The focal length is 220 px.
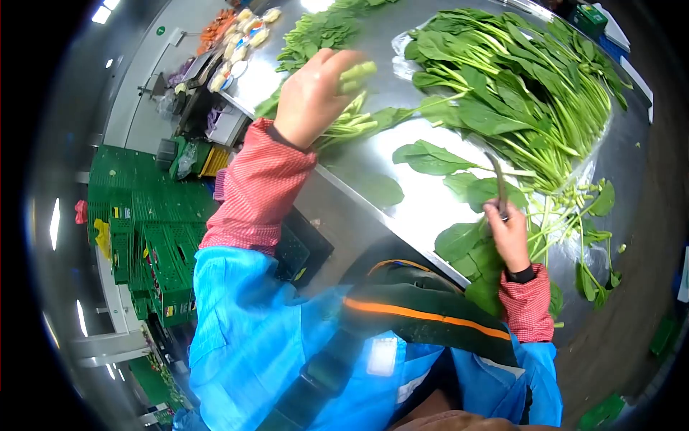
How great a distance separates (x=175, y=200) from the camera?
4.180ft

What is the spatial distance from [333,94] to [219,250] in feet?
0.789

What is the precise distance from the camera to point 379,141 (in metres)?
0.701

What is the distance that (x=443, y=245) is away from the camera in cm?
50.5

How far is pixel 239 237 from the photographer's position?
9.82 inches

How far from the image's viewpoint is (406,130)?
0.756 meters

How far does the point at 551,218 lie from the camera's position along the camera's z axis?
15.88 inches

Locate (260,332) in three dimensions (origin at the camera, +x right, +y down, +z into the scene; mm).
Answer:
(-98, 107, 161)

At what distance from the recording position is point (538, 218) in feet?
1.400

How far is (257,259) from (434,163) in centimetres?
45.0

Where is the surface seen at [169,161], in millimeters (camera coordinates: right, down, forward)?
(-1661, -440, 1225)

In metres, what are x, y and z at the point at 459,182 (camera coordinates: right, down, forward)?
(0.217, -0.076, 0.496)

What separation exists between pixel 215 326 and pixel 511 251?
397 mm

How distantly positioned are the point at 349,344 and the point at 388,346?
0.040m

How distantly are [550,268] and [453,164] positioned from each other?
1.202ft

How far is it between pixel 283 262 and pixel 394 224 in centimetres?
125.8

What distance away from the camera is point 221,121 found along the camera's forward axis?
140.8 centimetres

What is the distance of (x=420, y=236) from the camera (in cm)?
53.5

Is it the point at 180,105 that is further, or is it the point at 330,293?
the point at 180,105
